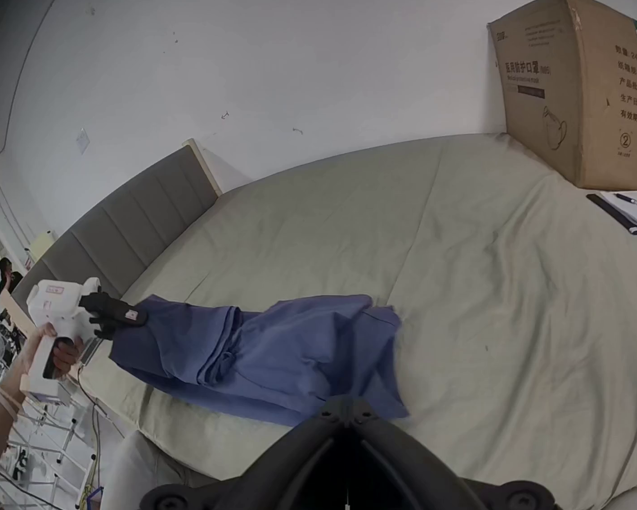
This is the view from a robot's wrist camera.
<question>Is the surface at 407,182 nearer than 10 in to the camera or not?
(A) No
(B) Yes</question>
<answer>A</answer>
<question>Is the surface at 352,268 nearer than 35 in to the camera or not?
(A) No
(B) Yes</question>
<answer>B</answer>
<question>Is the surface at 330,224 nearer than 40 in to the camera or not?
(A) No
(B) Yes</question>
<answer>B</answer>
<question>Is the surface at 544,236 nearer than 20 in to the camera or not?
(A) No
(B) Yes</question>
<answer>B</answer>
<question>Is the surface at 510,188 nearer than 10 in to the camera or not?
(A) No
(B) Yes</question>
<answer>A</answer>
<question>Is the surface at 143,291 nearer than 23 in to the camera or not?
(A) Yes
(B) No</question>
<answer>B</answer>
